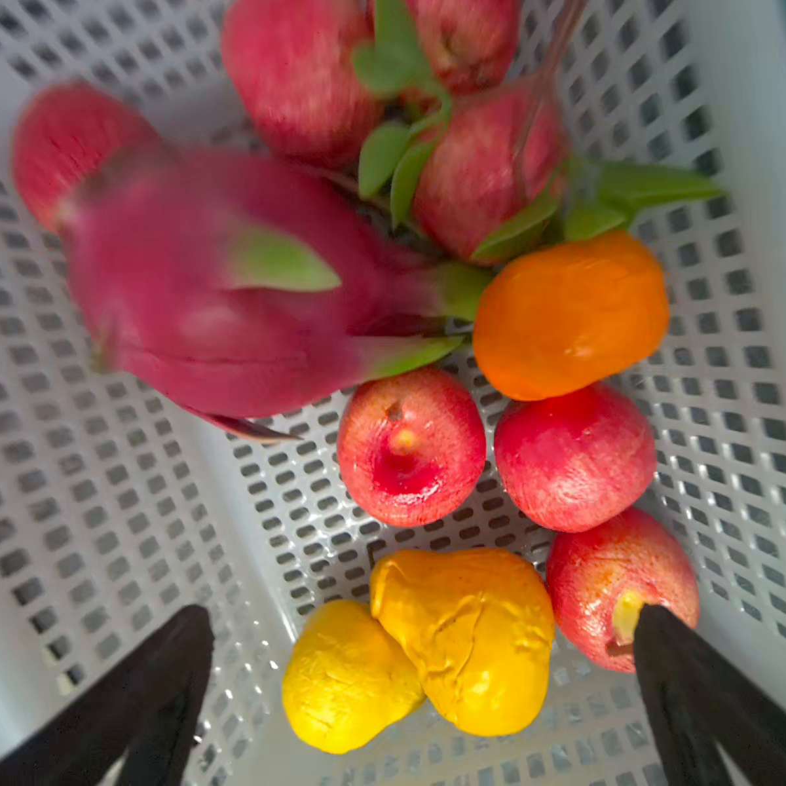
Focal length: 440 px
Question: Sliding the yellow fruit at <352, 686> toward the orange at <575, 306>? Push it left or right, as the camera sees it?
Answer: Right.

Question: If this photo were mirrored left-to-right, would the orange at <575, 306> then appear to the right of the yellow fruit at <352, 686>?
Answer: No.

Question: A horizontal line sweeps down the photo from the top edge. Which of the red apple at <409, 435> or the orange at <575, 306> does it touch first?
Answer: The orange.

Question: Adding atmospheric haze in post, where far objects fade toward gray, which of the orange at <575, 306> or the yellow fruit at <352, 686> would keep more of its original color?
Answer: The orange.

